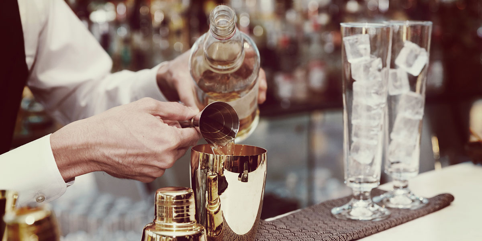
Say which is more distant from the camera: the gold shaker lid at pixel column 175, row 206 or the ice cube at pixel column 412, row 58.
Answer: The ice cube
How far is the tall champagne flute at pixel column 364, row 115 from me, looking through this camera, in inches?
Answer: 37.2 in
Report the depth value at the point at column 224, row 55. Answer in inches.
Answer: 37.2 in
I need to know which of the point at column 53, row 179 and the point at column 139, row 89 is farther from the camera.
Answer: The point at column 139, row 89
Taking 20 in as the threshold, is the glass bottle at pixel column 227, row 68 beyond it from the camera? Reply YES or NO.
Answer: YES
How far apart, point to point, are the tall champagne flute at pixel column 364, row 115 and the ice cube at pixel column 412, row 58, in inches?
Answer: 4.2 in
